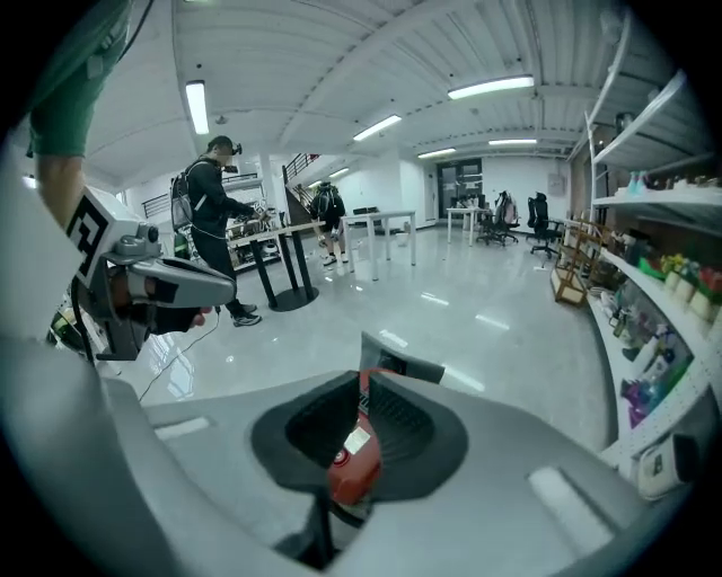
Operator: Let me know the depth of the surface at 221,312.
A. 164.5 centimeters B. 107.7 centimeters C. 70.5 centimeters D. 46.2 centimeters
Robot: A
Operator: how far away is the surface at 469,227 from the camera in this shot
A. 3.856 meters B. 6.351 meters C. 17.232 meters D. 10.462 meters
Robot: A
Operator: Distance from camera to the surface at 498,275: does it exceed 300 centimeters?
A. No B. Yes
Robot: A
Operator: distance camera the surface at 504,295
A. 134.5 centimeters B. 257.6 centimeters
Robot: A
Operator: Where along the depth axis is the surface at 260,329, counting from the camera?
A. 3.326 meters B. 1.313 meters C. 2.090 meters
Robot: B
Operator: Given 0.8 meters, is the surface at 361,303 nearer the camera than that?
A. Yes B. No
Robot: B
